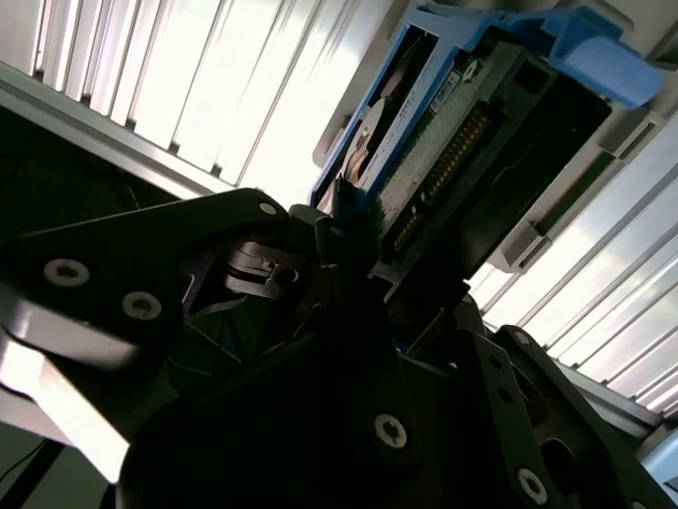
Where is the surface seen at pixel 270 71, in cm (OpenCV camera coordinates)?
(-5.3, -14.0, 32.4)

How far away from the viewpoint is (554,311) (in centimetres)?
40.4

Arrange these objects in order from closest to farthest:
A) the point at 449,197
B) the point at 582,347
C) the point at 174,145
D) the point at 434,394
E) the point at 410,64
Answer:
the point at 434,394 → the point at 449,197 → the point at 410,64 → the point at 174,145 → the point at 582,347

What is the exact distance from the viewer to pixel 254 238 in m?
0.105

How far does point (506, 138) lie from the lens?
101 mm

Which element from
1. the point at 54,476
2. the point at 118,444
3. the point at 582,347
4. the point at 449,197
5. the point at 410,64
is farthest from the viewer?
the point at 54,476

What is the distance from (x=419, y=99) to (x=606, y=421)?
48.0cm

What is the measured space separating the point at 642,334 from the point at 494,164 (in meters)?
0.407

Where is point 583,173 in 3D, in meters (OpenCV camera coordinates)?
(0.191, -0.063, 0.330)

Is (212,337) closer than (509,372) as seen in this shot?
No

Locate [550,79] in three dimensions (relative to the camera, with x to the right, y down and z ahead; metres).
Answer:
(0.047, -0.039, 0.095)

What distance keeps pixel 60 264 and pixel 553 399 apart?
113 millimetres

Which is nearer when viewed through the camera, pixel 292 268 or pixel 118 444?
pixel 118 444

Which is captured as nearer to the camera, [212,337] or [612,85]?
[612,85]

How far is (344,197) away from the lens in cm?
16.2

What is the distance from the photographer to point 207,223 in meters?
0.096

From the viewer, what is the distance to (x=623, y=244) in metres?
0.365

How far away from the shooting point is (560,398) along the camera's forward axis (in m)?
0.106

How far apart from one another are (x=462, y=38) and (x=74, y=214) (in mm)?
1524

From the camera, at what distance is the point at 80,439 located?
0.068 m

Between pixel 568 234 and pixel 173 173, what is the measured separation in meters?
0.348

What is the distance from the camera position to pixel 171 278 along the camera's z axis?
7.8 cm
